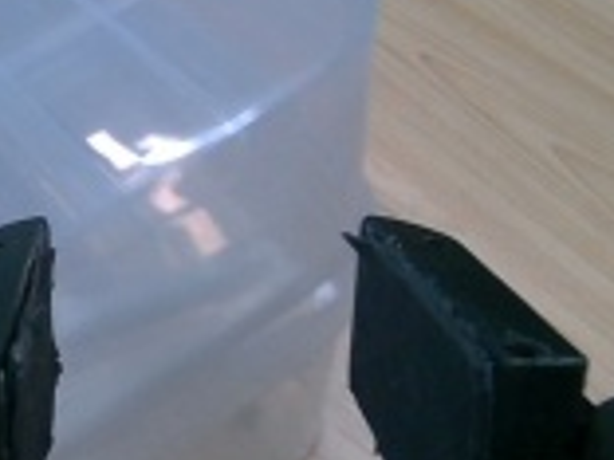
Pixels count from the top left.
| point (293, 430)/point (497, 49) farther from lens | point (497, 49) |
| depth at point (375, 155) (cm) | 37.8 |
| depth to point (470, 64) (cm) | 41.4 |
